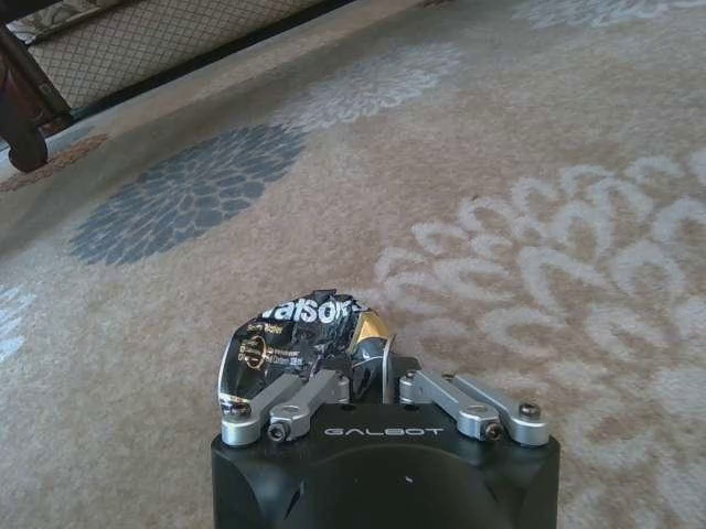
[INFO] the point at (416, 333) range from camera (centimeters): 28
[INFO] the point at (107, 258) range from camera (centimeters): 54
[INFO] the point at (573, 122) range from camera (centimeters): 41
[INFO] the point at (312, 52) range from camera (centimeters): 110
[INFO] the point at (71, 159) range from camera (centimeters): 109
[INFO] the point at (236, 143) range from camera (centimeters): 72
